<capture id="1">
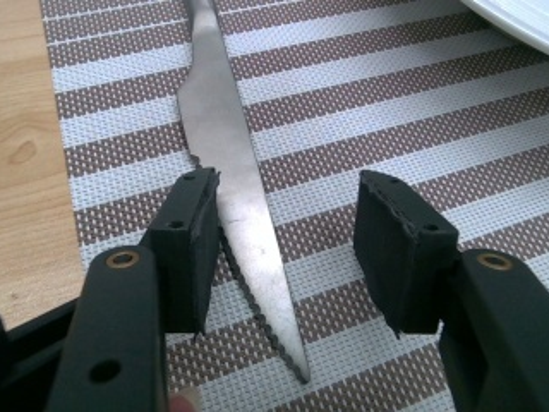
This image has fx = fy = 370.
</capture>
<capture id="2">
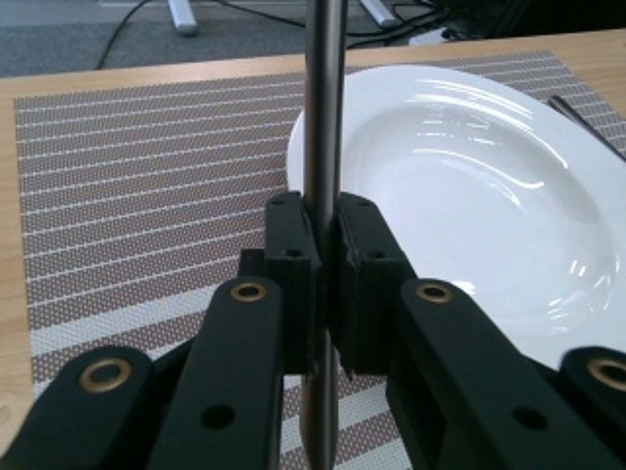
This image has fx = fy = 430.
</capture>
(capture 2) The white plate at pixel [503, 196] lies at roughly 267 mm from the camera.
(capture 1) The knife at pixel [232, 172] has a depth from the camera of 117 mm.
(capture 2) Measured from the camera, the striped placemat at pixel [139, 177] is 227 mm away.
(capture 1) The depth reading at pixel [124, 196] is 112 mm.
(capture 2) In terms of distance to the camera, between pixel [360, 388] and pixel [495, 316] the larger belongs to pixel [495, 316].
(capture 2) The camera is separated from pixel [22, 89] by 246 mm.
